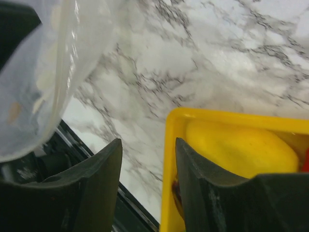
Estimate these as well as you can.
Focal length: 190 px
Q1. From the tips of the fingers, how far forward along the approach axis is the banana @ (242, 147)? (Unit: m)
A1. roughly 0.016 metres

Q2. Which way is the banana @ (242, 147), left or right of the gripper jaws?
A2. right

